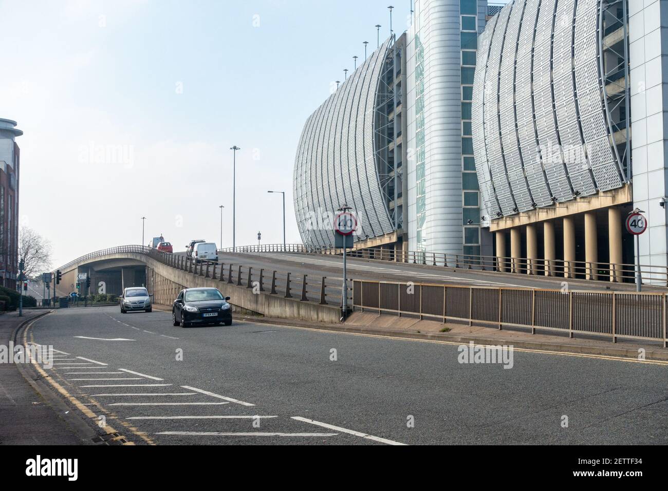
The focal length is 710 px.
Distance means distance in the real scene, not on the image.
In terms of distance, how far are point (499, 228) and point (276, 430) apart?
5594cm

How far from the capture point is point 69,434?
7242 millimetres

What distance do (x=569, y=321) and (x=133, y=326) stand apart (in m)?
18.0

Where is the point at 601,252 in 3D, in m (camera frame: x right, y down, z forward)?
(22.18, 0.62, 58.97)

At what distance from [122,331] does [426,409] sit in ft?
62.8

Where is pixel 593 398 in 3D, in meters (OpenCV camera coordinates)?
(3.26, 1.92, 8.95)

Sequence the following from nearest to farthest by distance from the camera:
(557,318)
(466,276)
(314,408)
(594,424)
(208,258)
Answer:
(594,424)
(314,408)
(557,318)
(466,276)
(208,258)

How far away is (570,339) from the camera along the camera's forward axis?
16.0 meters

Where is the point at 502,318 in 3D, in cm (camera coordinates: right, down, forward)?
(432, 187, 1820)

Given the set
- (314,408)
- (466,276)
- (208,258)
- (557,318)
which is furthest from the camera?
(208,258)

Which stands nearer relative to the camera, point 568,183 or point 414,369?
point 414,369

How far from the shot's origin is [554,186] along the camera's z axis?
2018 inches

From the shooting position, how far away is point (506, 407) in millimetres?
8484

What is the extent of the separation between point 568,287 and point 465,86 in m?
37.8

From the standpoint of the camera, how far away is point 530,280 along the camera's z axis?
4100 centimetres

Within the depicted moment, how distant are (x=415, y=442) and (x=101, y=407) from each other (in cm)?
452

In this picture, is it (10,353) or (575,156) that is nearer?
(10,353)

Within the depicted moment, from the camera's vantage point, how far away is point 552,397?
356 inches

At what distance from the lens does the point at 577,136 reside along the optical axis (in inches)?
1852

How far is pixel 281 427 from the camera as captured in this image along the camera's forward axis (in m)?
7.50

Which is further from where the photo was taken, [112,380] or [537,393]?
[112,380]

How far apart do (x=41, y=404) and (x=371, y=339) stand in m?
10.1

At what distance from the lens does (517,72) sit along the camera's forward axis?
56719 mm
